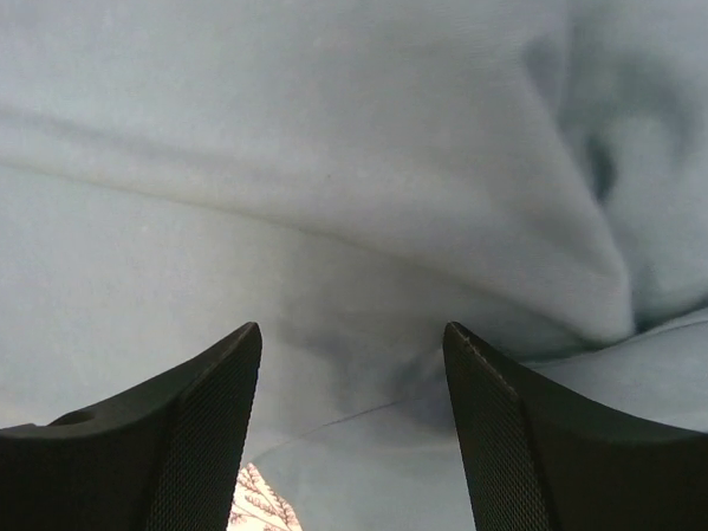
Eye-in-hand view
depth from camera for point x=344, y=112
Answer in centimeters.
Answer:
Approximately 13.6 centimeters.
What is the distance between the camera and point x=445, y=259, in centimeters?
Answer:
14.3 centimeters from the camera.
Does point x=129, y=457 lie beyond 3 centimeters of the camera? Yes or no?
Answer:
yes
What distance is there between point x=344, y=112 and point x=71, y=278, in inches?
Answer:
My estimate is 5.6 inches.
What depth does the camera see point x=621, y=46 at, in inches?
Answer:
About 4.3 inches.
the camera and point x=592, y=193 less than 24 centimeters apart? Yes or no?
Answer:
yes
